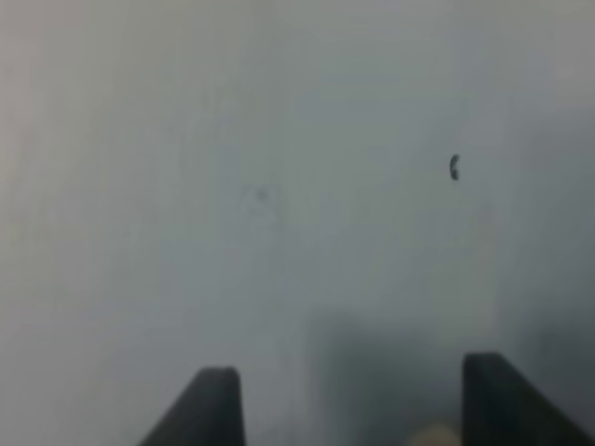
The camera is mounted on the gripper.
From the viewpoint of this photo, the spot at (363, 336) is 17 cm away.
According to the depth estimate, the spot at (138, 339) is 17 cm from the camera.
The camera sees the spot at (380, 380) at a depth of 17 cm.
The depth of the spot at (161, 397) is 17 cm.
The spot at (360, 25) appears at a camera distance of 17 cm.
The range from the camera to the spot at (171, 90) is 17 cm.
